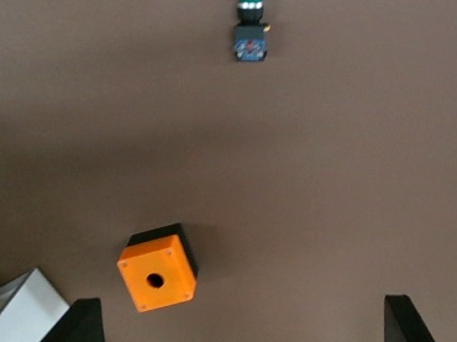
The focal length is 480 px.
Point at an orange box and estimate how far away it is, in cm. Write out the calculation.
Pixel: (158, 271)
Endpoints: (148, 230), (167, 305)
Size in pixels = sqrt((167 - 148)**2 + (305 - 230)**2) = 77 px
Real size ~ 9.8 cm
Distance = focal length * real size / size in pixels = 480 * 9.8 / 77 = 61.1 cm
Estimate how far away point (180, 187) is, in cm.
62.1
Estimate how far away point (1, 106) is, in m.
0.59
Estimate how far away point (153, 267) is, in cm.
58.5
